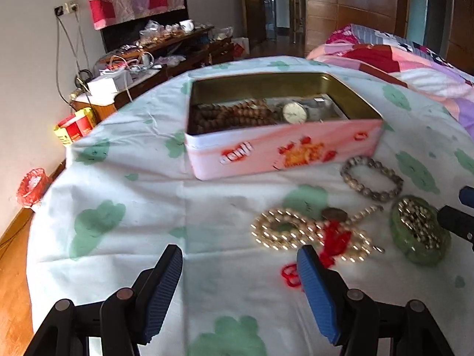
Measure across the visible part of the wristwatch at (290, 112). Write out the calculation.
True span ~ 2.8 cm
Opposite edges: (282, 114), (306, 111)
Span in pixels = sqrt((306 - 282)**2 + (114 - 111)**2) = 24 px
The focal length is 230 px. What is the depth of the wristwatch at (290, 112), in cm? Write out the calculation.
Distance from the camera = focal length * true span / span in pixels = 230 * 2.8 / 24 = 26.8 cm
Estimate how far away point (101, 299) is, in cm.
11.9
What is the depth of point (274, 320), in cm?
11.5
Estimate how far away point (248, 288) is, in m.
0.13
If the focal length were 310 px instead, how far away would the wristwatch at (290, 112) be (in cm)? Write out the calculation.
Distance from the camera = focal length * true span / span in pixels = 310 * 2.8 / 24 = 36.2 cm
